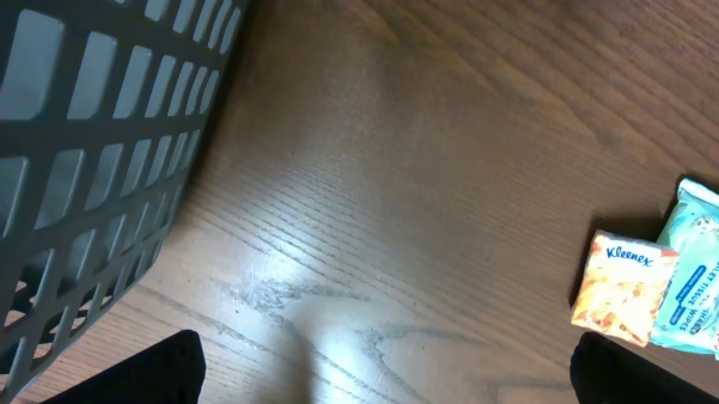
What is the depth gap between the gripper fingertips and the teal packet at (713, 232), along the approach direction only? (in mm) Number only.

174

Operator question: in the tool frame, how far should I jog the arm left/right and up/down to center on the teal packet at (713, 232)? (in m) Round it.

0.24 to the right, 0.06 down

